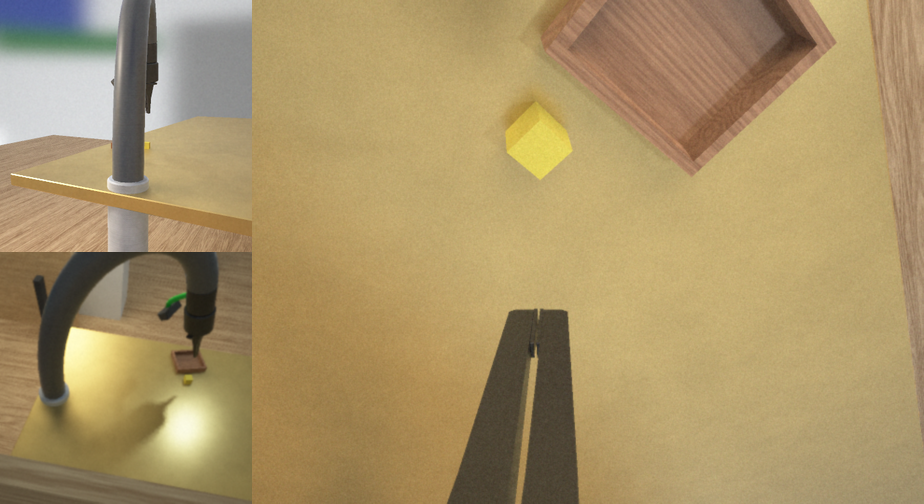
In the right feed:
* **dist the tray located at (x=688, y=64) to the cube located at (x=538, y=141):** 8.3 cm.
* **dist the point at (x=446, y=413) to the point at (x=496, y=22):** 31.0 cm.
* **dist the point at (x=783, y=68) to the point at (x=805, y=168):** 8.3 cm.
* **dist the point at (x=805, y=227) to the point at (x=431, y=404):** 31.7 cm.
